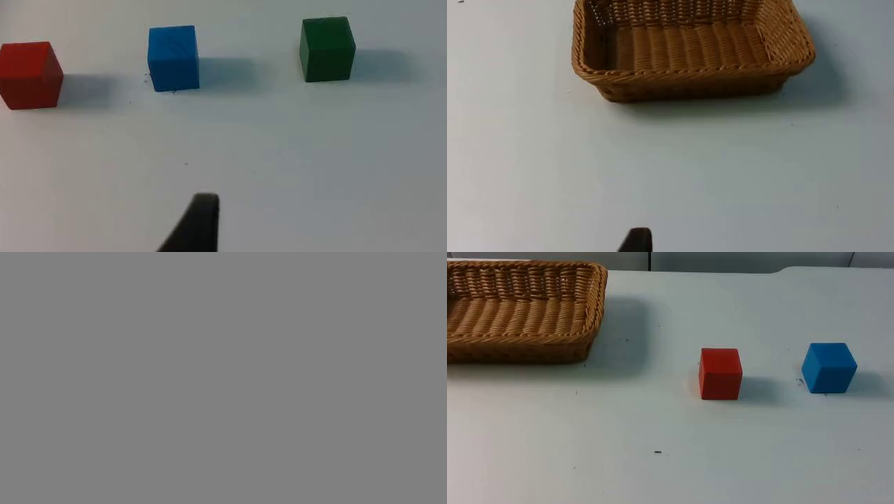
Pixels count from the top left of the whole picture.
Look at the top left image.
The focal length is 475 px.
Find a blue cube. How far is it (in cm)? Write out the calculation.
Pixel: (173, 58)
Endpoints: (171, 27), (175, 91)
Span in the image = sqrt((175 - 171)**2 + (91 - 27)**2) = 64 px
Actual span ~ 6.9 cm
Distance from the camera = focal length * actual span / span in the image = 475 * 6.9 / 64 = 51.2 cm
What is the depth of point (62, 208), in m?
0.430
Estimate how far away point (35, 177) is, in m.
0.453
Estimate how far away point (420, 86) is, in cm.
51.3
